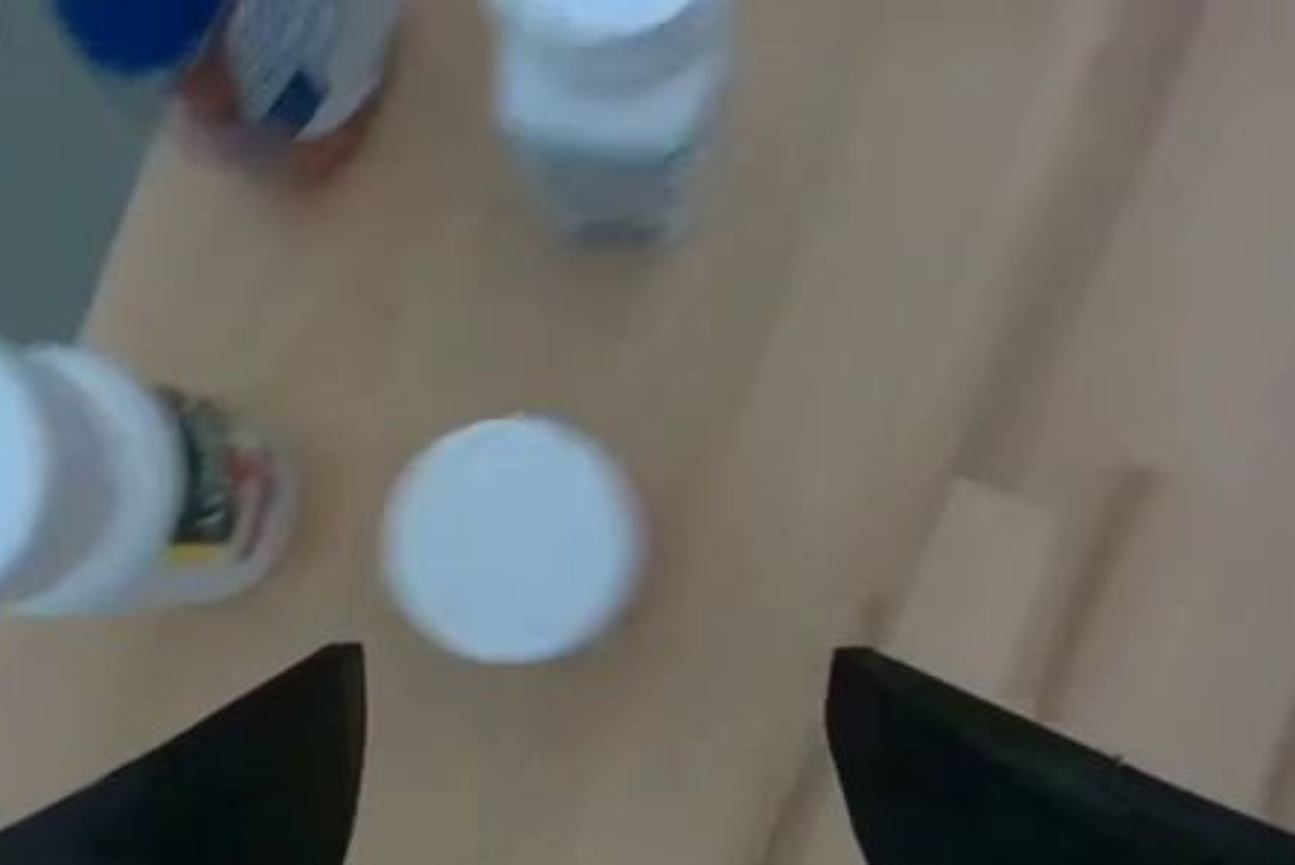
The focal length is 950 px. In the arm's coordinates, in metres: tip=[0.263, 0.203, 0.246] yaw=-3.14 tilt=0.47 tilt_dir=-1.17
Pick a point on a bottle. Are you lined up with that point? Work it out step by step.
Bottle: pixel (516, 540)
Spot straight below the gripper: (670, 655)
Offset right in the image ~ -0.019 m
Offset up in the image ~ 0.021 m
Image right, in the arm's axes = (cos(yaw), sin(yaw)) = (cos(-3.14), sin(-3.14)) = (-1.000, -0.002)
Image up, in the arm's axes = (-sin(yaw), cos(yaw)) = (0.002, -1.000)
Move = offset right * image right + offset up * image up = -0.019 * (-1.000, -0.002) + 0.021 * (0.002, -1.000) = (0.019, -0.021) m
Target = tip + move = (0.263, 0.203) + (0.019, -0.021) = (0.282, 0.182) m
Distance to move = sqrt(0.019**2 + (-0.021)**2) = 0.028 m
Lined up (within 0.02 m)? 0.028 >= 0.02, so no
